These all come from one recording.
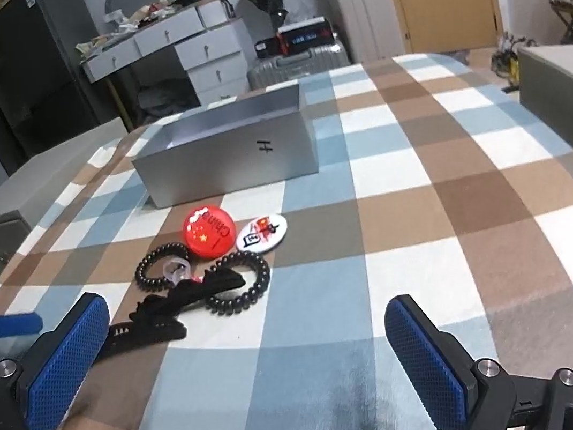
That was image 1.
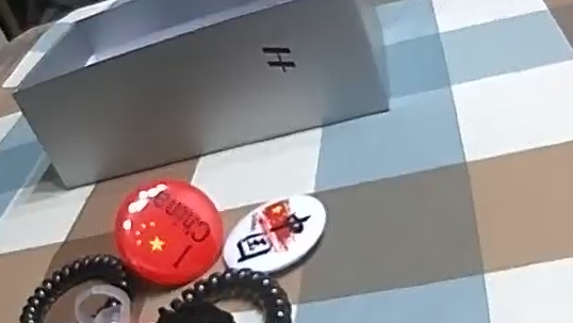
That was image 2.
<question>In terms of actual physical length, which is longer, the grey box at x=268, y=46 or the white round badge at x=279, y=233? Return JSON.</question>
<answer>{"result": "grey box"}</answer>
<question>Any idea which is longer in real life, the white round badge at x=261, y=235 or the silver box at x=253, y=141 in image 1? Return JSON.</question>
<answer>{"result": "silver box"}</answer>
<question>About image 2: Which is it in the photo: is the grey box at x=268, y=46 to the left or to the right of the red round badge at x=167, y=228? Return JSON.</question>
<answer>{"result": "right"}</answer>
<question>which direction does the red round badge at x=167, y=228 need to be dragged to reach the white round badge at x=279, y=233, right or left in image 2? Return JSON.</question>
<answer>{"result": "right"}</answer>
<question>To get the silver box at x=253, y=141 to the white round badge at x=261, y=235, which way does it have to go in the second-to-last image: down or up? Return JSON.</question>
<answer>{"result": "down"}</answer>
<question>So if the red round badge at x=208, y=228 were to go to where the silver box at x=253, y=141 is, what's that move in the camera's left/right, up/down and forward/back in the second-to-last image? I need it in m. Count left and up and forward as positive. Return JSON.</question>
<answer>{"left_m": -0.036, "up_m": 0.076, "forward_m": 0.038}</answer>
